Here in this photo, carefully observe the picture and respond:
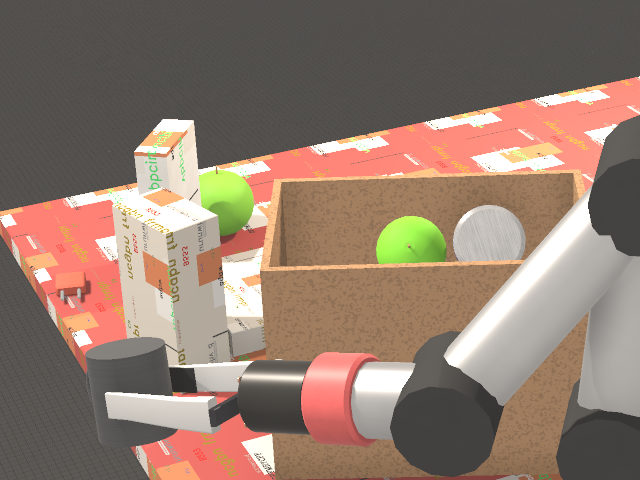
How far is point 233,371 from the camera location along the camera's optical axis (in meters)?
1.467

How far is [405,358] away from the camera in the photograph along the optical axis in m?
1.594

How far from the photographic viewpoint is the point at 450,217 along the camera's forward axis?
174.3cm

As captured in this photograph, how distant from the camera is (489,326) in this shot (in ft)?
4.212

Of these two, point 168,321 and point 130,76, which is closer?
point 168,321

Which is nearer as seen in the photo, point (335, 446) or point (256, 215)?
point (335, 446)

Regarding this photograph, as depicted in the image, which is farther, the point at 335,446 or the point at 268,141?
the point at 268,141

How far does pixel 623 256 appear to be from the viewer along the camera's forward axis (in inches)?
49.78

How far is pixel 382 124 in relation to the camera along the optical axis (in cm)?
407.2

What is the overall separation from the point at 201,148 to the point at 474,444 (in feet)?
9.089

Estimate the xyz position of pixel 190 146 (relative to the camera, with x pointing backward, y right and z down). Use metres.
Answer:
(-2.024, -0.148, -0.107)

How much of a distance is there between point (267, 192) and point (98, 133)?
1928 millimetres

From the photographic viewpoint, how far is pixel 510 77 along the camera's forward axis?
4.300 meters

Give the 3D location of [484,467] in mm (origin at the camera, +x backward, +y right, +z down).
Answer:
(-1642, 153, 212)

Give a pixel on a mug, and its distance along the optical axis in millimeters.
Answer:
(127, 375), 1434 millimeters

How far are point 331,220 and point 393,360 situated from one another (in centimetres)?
20.8

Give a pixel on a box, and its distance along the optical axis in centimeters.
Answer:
[172,276], 175.0 centimeters

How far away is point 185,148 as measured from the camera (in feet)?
6.588

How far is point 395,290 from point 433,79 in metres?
2.794
